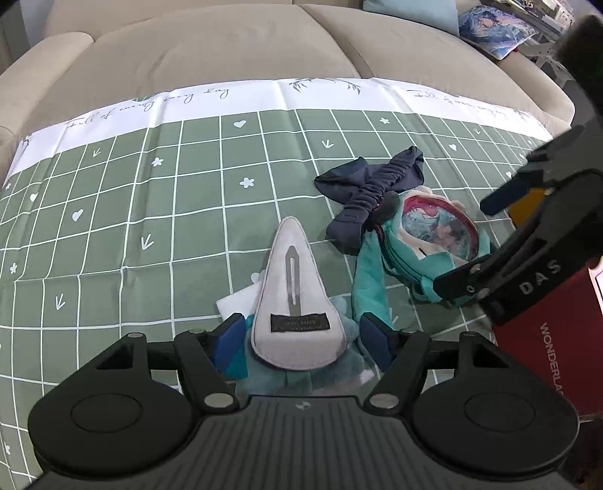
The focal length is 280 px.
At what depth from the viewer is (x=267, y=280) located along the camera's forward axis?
18.1cm

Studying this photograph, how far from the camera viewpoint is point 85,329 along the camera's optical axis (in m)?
0.169

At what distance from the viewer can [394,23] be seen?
23.08 inches

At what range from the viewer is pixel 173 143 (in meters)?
0.270

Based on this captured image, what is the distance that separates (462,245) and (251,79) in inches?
14.02

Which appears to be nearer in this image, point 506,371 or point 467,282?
point 506,371

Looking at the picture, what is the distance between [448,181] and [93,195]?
0.389m

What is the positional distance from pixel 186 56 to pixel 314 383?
52.6 cm

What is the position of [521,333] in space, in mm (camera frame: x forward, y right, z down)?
(172, 179, 67)

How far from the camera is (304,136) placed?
0.291 metres

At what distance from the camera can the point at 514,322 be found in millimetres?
181

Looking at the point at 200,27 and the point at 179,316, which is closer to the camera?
the point at 179,316

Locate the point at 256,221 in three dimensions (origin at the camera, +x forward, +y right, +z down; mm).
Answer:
(232, -38, -25)

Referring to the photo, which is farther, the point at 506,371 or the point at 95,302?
the point at 95,302

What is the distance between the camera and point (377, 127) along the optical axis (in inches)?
12.49

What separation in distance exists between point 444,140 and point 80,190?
1.486 ft

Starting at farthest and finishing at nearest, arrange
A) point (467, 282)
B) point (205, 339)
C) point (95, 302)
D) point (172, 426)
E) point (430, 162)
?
point (430, 162) → point (95, 302) → point (467, 282) → point (205, 339) → point (172, 426)

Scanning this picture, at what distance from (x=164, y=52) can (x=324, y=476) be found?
2.016ft

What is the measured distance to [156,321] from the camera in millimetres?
182

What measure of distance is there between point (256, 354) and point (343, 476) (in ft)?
0.352

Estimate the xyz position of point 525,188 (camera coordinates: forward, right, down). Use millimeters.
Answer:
(150, 159, -45)

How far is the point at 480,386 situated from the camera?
5.7 cm

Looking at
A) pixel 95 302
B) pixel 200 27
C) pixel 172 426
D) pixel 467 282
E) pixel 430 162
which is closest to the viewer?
pixel 172 426
